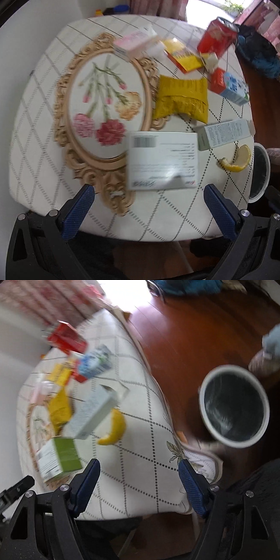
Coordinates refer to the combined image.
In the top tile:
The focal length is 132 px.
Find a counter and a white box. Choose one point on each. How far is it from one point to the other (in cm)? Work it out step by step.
Counter: at (169, 217), depth: about 19.0 cm
White box: at (162, 160), depth: about 14.3 cm
Difference across the image: about 10.2 cm
Depth difference = 19.0 - 14.3 = 4.7 cm
Total distance = sqrt(difference across the image^2 + depth difference^2) = sqrt(10.2^2 + 4.7^2) = 11.2 cm
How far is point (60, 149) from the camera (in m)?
0.19
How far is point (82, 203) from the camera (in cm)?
8.5
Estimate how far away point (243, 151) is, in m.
0.20
